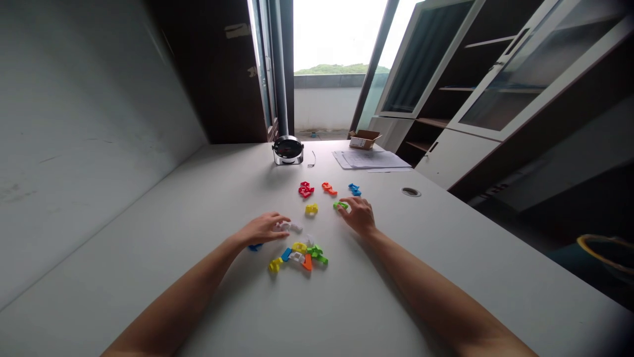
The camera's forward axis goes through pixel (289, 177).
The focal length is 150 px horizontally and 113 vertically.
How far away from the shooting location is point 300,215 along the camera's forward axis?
0.511m

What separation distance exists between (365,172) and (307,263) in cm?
56.5

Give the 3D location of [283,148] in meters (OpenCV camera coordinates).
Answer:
(-0.029, -0.183, 0.729)

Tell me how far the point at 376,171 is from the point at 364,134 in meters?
0.373

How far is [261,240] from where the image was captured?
1.233ft

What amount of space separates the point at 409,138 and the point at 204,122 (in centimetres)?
857.4

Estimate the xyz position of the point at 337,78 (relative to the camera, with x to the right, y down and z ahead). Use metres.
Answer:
(0.726, -1.985, 2.331)

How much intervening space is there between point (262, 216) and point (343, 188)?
360 mm

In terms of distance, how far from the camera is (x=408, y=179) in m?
0.664

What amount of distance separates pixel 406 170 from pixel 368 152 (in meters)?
0.238

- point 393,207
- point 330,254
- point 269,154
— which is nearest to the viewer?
point 330,254

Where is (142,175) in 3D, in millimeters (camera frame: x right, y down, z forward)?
(-632, -11, 662)

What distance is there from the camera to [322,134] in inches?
123.26

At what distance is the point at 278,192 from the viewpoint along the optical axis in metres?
0.618

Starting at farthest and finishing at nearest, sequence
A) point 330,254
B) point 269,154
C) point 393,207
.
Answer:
point 269,154 > point 393,207 > point 330,254

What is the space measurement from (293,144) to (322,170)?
0.218 meters

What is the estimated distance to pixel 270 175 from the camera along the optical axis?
0.723m

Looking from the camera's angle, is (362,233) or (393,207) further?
(393,207)

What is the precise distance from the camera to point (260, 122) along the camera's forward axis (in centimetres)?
103.8

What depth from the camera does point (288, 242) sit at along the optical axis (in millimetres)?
419

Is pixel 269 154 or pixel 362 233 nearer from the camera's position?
pixel 362 233

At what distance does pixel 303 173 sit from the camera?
2.391 ft
